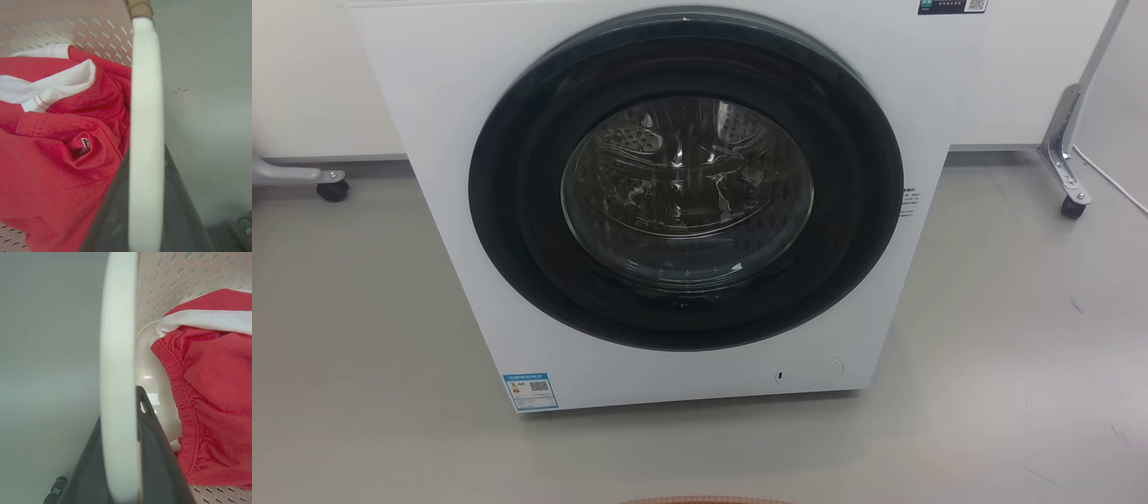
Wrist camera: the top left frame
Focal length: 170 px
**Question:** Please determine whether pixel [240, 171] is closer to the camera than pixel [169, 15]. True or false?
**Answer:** True

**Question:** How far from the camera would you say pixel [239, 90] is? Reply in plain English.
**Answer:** Close to 291 mm.

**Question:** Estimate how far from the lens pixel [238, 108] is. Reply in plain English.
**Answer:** 290 mm from the camera.

